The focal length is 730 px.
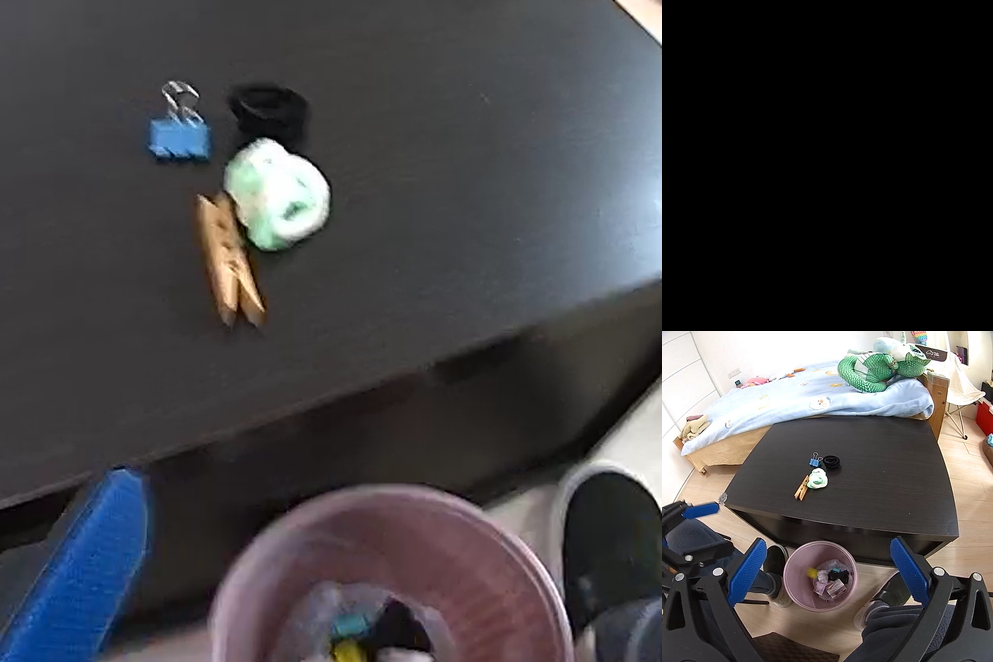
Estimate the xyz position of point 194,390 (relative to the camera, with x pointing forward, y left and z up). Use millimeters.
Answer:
(269, 51, -22)

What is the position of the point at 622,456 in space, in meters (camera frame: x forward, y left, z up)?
(0.687, -0.291, -0.130)

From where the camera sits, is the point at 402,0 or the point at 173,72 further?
the point at 402,0

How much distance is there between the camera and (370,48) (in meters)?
0.384

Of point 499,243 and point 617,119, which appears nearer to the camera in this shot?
point 499,243

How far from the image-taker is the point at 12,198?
0.311 metres

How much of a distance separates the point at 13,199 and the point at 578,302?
0.259 metres

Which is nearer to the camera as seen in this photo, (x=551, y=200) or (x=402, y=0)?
(x=551, y=200)

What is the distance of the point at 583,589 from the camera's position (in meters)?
0.560

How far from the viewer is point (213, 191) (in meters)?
0.320

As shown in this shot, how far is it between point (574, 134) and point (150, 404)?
253 mm

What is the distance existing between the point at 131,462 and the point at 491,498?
44.7 centimetres

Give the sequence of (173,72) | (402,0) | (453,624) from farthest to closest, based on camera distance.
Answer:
1. (453,624)
2. (402,0)
3. (173,72)

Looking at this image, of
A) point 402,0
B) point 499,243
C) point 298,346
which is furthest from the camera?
point 402,0

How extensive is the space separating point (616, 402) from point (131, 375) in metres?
0.421

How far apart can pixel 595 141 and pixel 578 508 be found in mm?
376

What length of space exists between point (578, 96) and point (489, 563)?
0.295 metres

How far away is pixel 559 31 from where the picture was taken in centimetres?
41.3

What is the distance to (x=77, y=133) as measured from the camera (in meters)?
0.335

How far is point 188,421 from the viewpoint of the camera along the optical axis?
26.2 centimetres

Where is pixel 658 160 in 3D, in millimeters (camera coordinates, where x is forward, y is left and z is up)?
(357, -175, 91)

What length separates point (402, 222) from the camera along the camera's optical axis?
31.8cm

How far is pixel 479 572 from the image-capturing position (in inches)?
18.43
